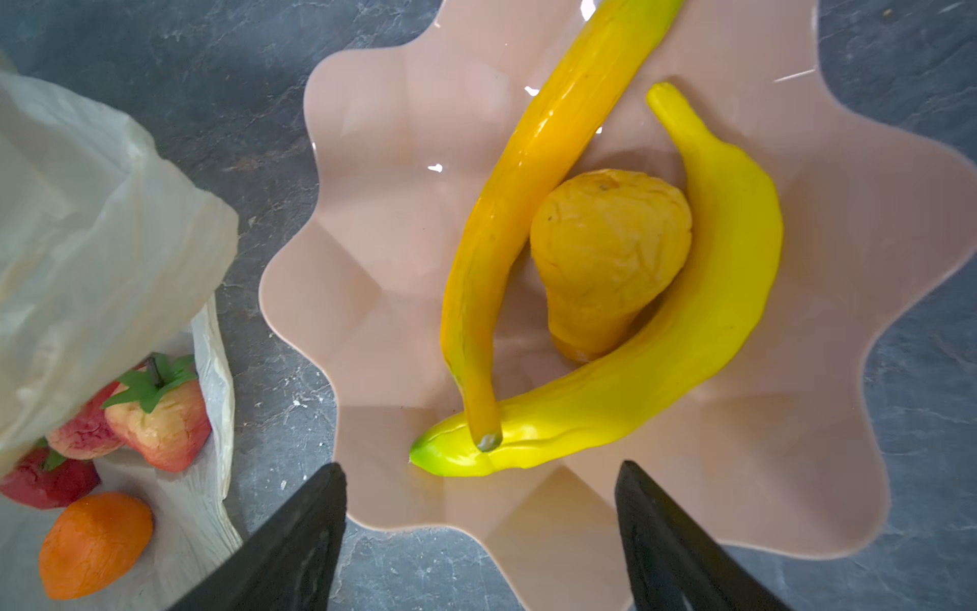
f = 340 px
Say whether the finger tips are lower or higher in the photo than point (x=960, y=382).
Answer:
In the photo, the finger tips appear lower than point (x=960, y=382).
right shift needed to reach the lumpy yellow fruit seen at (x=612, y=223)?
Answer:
yep
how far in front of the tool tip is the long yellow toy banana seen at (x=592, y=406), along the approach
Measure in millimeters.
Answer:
The long yellow toy banana seen at (x=592, y=406): 43 mm.
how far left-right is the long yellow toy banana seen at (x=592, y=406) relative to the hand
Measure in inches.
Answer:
Estimate: 1.7 in to the right.
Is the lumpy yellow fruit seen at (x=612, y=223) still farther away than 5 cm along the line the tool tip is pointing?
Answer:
yep
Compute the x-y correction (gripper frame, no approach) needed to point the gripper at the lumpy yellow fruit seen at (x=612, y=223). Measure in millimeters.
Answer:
Aligning the claw with the lumpy yellow fruit seen at (x=612, y=223) in the gripper's own frame takes 48 mm to the right and 54 mm up.
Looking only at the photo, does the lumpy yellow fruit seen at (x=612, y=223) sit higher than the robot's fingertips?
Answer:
Yep.
